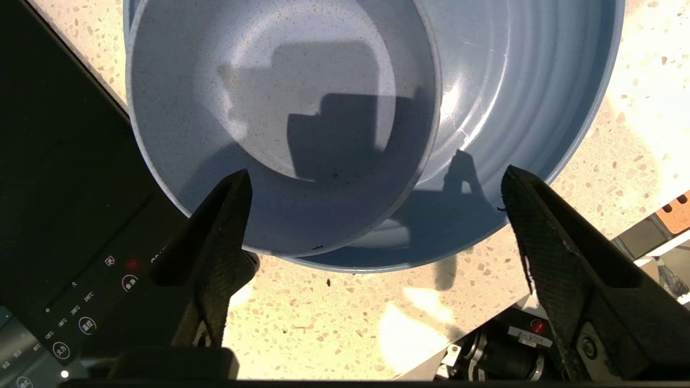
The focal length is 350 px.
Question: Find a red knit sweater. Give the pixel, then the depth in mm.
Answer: I can't find the red knit sweater in this picture.

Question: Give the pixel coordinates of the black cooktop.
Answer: (64,188)

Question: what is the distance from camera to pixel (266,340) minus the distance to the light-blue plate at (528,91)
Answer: Around 63 mm deeper.

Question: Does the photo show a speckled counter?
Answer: yes

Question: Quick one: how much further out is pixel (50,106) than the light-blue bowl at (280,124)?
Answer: Pixel (50,106) sits 35 mm further back.

